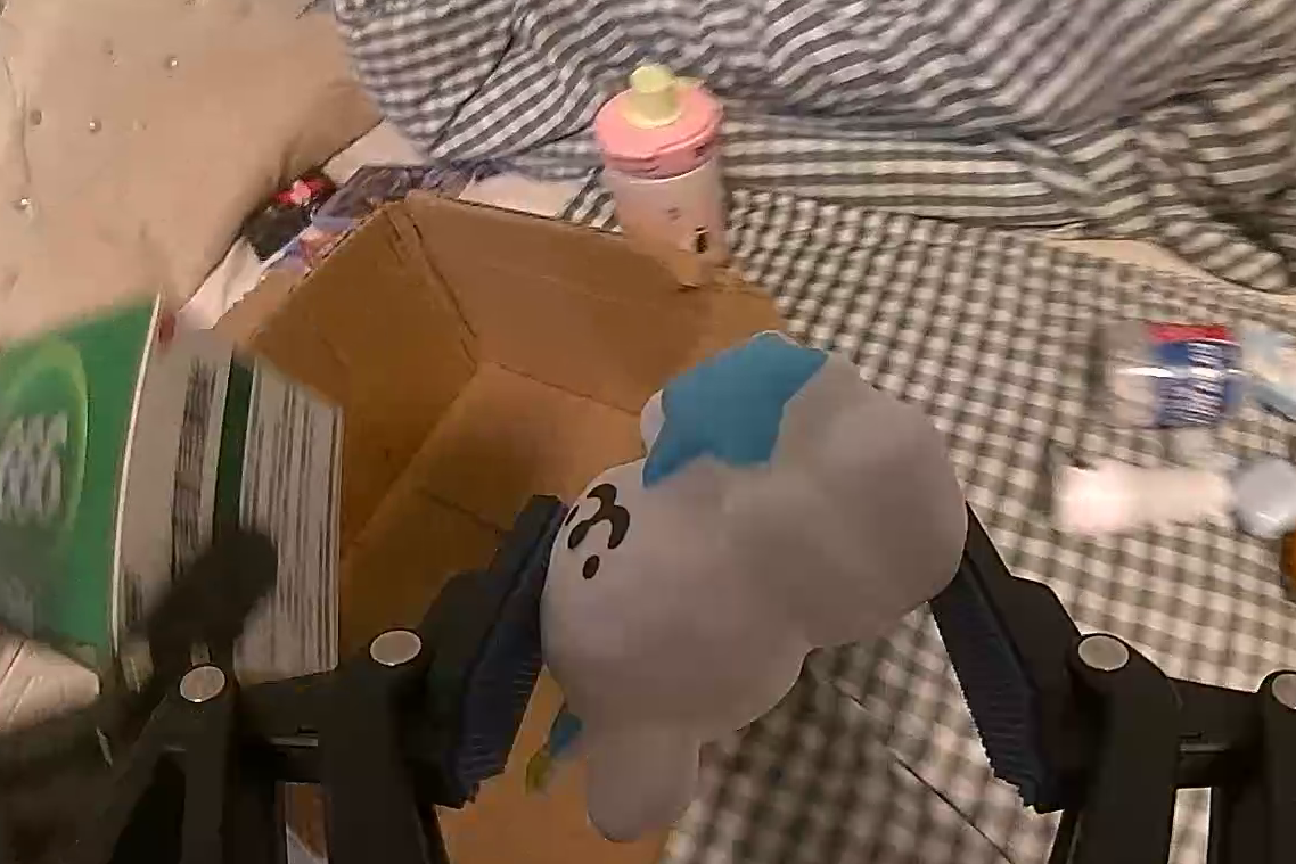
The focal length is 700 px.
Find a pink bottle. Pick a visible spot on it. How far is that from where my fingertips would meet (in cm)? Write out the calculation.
Where the fingertips would meet: pixel (757, 521), depth ≈ 12.9 cm
Pink bottle: pixel (658, 132), depth ≈ 42.5 cm
Forward = object depth - fingertip depth = 42.5 - 12.9 = 29.6 cm
Right of the fingertips ≈ -5.9 cm
Down from the fingertips ≈ -15.9 cm
Total distance = √(forward² + right² + down²) = √(29.6² + (-5.9)² + (-15.9)²) = 34.1 cm
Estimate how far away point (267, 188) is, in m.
0.650
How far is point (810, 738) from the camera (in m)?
0.283
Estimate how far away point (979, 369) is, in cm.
41.9
